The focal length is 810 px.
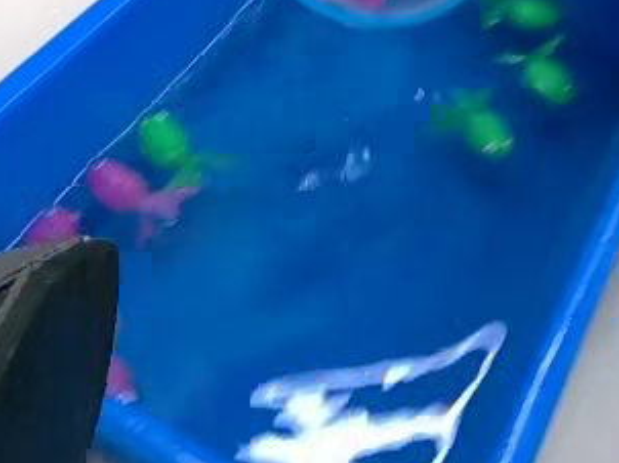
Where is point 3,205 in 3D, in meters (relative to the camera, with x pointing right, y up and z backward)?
(-0.096, 0.008, -0.254)

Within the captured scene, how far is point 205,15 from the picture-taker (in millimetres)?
307

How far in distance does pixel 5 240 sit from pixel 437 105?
6.75 inches

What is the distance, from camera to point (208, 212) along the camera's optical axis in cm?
28.9

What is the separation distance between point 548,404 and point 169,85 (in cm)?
18.7

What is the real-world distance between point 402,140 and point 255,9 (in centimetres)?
8.4

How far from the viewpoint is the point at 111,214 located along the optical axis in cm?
28.3

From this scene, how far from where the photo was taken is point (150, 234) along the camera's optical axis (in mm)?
281

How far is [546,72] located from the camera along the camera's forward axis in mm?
334

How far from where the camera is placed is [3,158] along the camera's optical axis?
0.807 feet

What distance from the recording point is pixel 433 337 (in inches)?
10.36

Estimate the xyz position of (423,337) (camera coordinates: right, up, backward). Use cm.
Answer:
(3.8, -3.5, -26.3)

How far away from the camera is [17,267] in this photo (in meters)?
0.079

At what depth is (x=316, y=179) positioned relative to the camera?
302 mm

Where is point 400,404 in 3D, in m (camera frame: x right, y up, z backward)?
(0.028, -0.055, -0.249)
